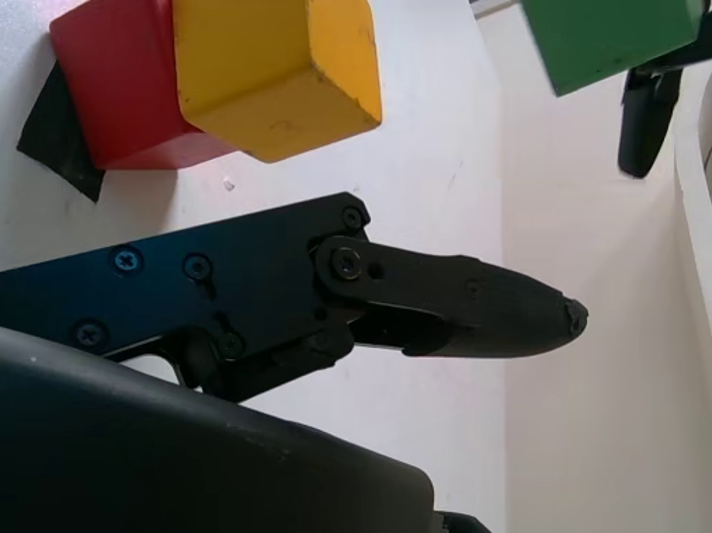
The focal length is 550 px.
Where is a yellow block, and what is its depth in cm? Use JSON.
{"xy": [278, 76], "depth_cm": 15.2}
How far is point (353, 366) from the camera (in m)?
0.336
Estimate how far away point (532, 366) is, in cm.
66.8
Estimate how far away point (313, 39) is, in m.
0.148
